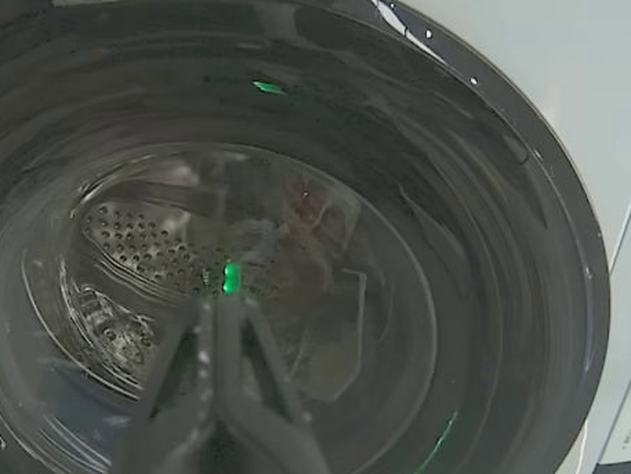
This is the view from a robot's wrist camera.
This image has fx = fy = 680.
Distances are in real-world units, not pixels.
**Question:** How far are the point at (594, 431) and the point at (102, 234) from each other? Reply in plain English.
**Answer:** The point at (594, 431) and the point at (102, 234) are 40.0cm apart.

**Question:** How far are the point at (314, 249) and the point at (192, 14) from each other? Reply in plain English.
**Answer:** The point at (314, 249) and the point at (192, 14) are 18.6cm apart.

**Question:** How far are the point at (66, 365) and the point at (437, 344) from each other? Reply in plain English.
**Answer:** The point at (66, 365) and the point at (437, 344) are 27.5cm apart.

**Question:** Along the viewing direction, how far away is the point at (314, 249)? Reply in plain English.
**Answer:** From where the picture was taken, the point at (314, 249) is about 45.9cm away.

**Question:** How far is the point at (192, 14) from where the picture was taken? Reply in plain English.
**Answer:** By my estimate, the point at (192, 14) is 32.4cm from the camera.

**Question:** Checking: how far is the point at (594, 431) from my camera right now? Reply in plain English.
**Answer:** From the lens, the point at (594, 431) is about 54.1cm away.

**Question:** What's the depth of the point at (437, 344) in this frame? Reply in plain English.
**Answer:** The point at (437, 344) sits 45.2cm from the camera.

